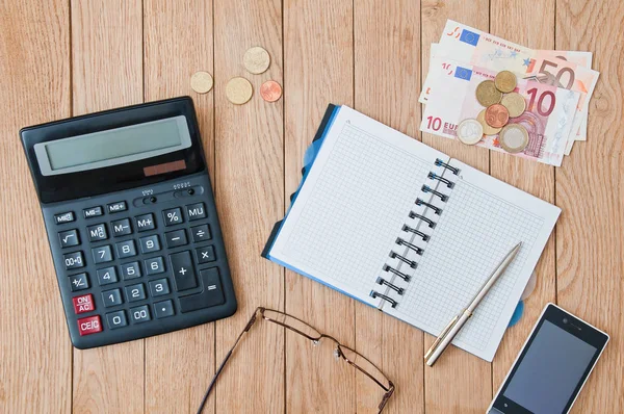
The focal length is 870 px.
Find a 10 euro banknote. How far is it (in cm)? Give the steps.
Pixel: (466, 105)
Endpoints: (431, 95), (570, 128)
Size in pixels = √((570 - 431)² + (128 - 95)²) = 143 px
Physical size ≈ 12.6 cm
Depth = focal length × physical size / size in pixels = 870 × 12.6 / 143 = 76.7 cm
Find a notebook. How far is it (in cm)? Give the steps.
Pixel: (411, 230)
Endpoints: (303, 182), (527, 280)
Size in pixels = √((527 - 303)² + (280 - 182)²) = 244 px
Physical size ≈ 21.4 cm
Depth = focal length × physical size / size in pixels = 870 × 21.4 / 244 = 76.3 cm
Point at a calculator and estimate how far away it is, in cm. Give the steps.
Pixel: (130, 222)
Endpoints: (103, 111), (157, 334)
Size in pixels = √((157 - 103)² + (334 - 111)²) = 229 px
Physical size ≈ 19.3 cm
Depth = focal length × physical size / size in pixels = 870 × 19.3 / 229 = 73.3 cm
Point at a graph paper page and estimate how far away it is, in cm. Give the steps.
Pixel: (353, 204)
Endpoints: (317, 279), (390, 129)
Size in pixels = √((390 - 317)² + (279 - 129)²) = 167 px
Physical size ≈ 14.5 cm
Depth = focal length × physical size / size in pixels = 870 × 14.5 / 167 = 75.5 cm
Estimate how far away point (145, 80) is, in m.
0.756
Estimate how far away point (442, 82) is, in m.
0.763
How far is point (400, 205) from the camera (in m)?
0.762
